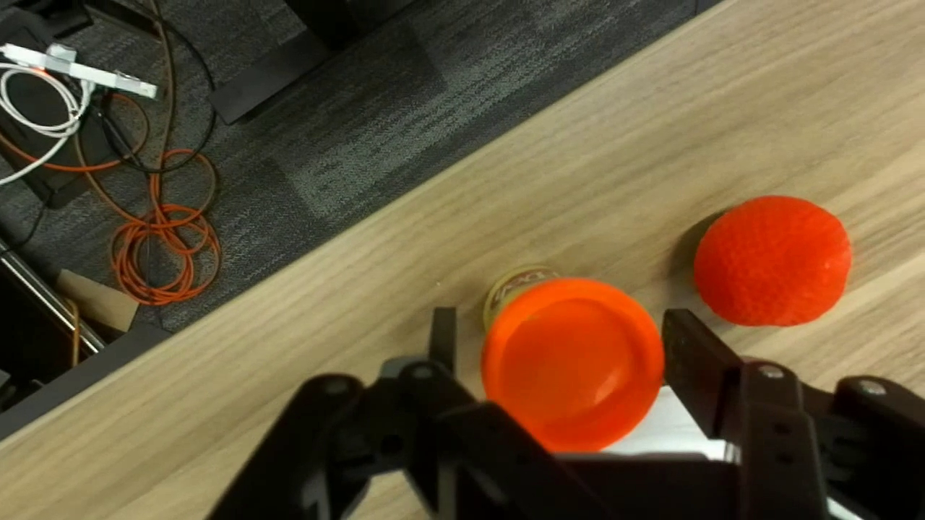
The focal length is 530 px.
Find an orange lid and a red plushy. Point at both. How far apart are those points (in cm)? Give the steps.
Orange lid: at (570, 369), depth ~ 15.0 cm
Red plushy: at (774, 260), depth ~ 15.8 cm
Difference in the image plane ~ 7.0 cm
Depth difference = 15.8 - 15.0 = 0.8 cm
Distance = sqrt(difference in the image plane**2 + depth difference**2) = sqrt(7.0**2 + 0.8**2) = 7.0 cm
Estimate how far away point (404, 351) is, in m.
0.197
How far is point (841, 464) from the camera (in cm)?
11.4
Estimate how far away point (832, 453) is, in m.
0.114
